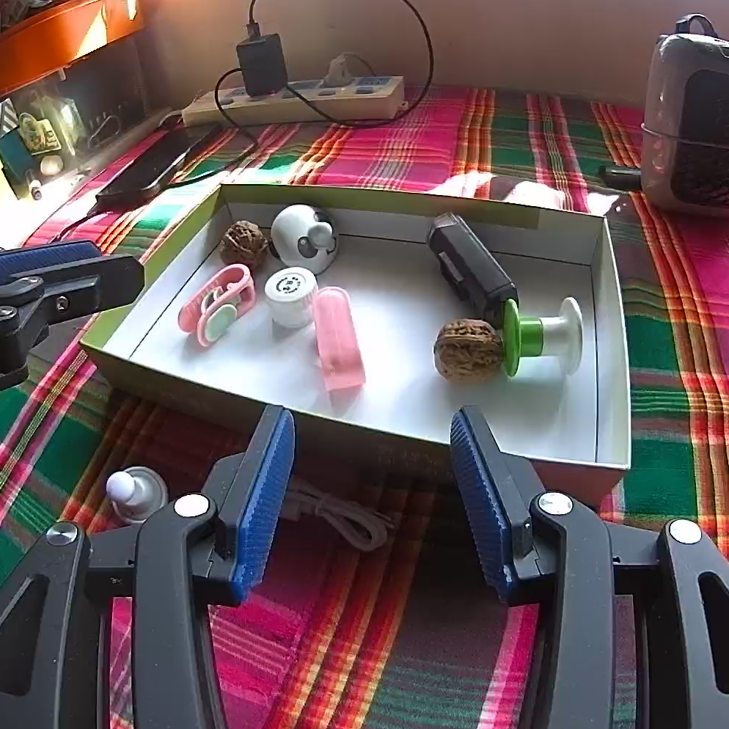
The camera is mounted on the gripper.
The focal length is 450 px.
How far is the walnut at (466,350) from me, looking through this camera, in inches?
It's about 7.1 in away.
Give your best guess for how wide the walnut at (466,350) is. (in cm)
2.9 cm
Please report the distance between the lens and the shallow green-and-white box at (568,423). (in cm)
Roughly 17.3 cm.
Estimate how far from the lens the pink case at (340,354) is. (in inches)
It's roughly 7.4 in from the lens.
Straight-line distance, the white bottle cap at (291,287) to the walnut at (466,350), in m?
approx 0.093 m
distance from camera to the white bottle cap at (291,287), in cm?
I'd estimate 22.4 cm.
